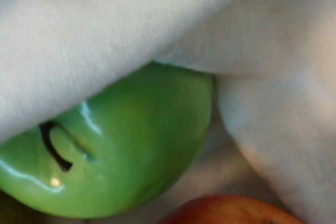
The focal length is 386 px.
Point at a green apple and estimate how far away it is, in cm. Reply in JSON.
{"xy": [116, 149], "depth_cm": 9.6}
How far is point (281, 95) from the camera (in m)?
0.139
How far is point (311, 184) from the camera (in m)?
0.148
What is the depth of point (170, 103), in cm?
10.1
